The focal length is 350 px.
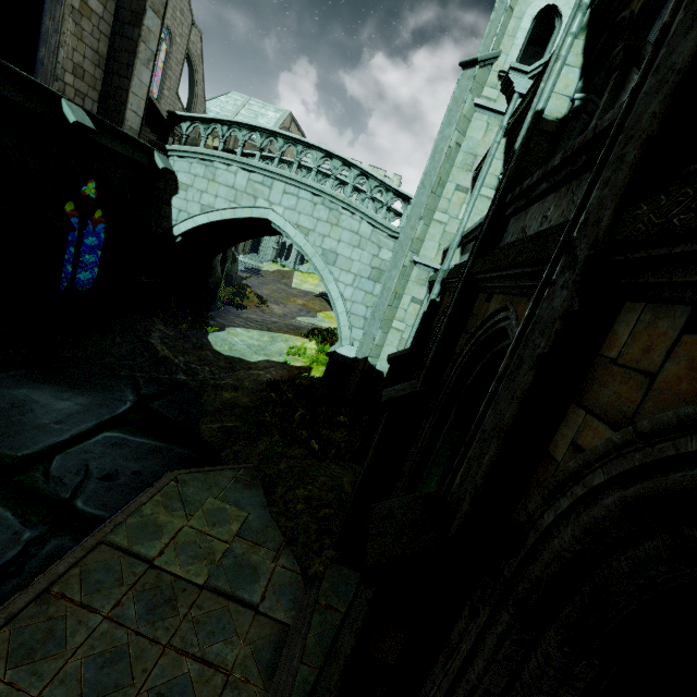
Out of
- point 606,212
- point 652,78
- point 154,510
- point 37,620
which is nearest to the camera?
point 606,212

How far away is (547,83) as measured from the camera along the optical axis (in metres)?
4.36

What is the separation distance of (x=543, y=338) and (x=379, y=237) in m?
10.3

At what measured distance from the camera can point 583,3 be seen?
4.16 metres

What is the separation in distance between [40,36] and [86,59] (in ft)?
3.91

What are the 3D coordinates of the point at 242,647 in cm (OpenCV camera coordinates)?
(-131, 369, 430)

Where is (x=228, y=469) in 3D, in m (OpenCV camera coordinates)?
(-2.51, 2.53, 7.27)

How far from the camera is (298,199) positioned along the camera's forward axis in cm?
1172

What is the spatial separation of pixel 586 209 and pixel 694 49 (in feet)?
2.40

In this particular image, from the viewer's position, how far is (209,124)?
11.9m

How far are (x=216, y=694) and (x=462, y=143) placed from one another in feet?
42.6

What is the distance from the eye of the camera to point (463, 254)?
7.69m

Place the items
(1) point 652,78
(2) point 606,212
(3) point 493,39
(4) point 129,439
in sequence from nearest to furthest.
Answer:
(2) point 606,212, (1) point 652,78, (4) point 129,439, (3) point 493,39

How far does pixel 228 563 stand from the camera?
5.22m

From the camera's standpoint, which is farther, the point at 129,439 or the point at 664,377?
the point at 129,439

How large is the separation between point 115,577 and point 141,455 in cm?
310

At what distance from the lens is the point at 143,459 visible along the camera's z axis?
7176mm

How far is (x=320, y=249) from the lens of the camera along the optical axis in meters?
11.9

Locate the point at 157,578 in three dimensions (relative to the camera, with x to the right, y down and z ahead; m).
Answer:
(-2.59, 3.12, 4.72)

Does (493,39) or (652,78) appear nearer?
(652,78)

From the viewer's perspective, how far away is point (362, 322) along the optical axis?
1214 cm

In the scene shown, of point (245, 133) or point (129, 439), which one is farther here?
point (245, 133)

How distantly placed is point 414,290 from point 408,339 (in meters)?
1.63
